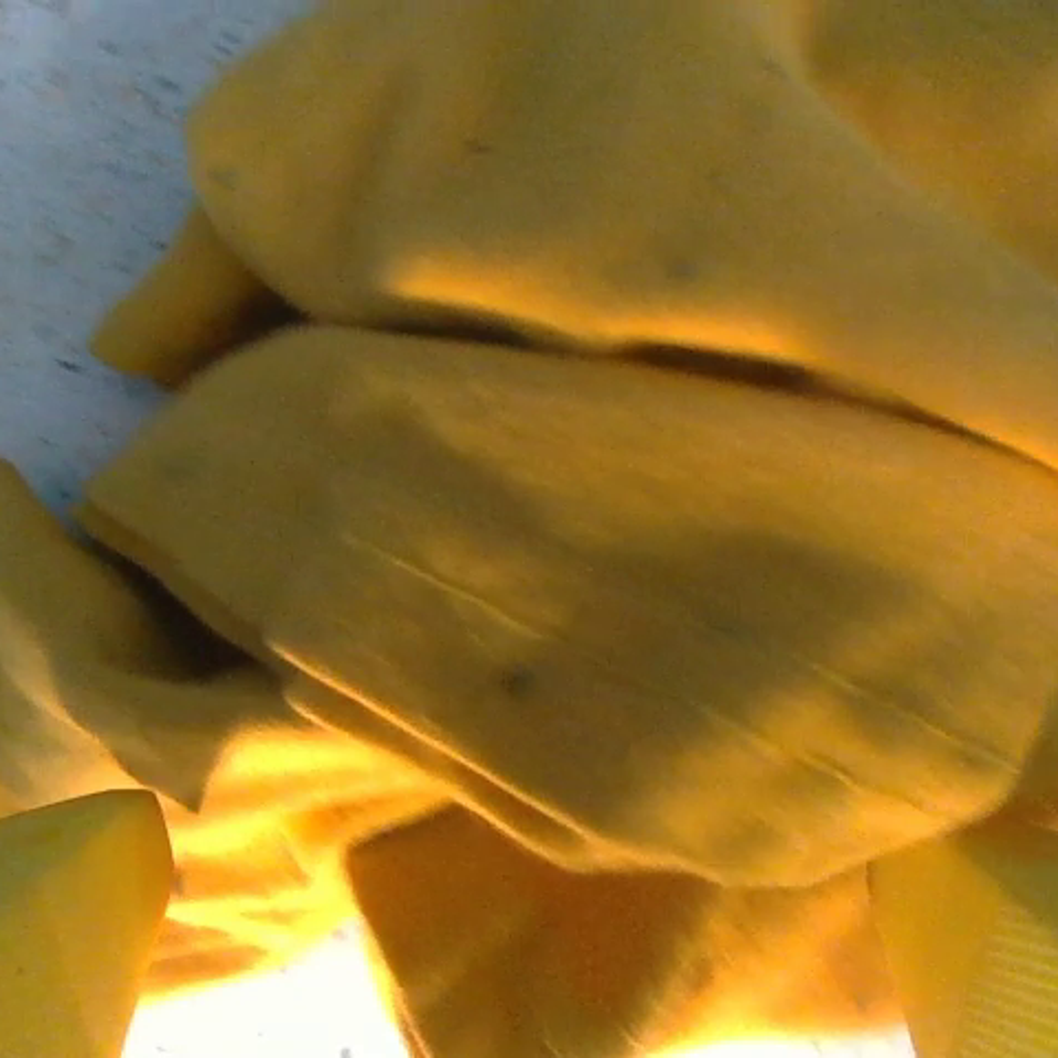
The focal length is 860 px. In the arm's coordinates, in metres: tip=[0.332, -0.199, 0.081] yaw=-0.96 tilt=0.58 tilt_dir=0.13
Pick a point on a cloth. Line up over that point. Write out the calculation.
Cloth: at (697, 523)
Spot straight below the gripper: (501, 826)
Offset right in the picture ≈ 0.010 m
Offset up in the picture ≈ 0.034 m
Picture right, in the arm's axes = (cos(yaw), sin(yaw)) = (cos(-0.96), sin(-0.96)) = (0.574, -0.819)
Picture up, in the arm's axes = (-sin(yaw), cos(yaw)) = (0.819, 0.574)
Move = offset right · picture right + offset up · picture up = 0.010 · (0.574, -0.819) + 0.034 · (0.819, 0.574) = (0.034, 0.011) m
New position = tip + move = (0.332, -0.199) + (0.034, 0.011) = (0.366, -0.188) m
Distance to move = √(0.034² + 0.011²) = 0.036 m
Lined up before the move (within 0.02 m)? 0.036 ≥ 0.02, so no
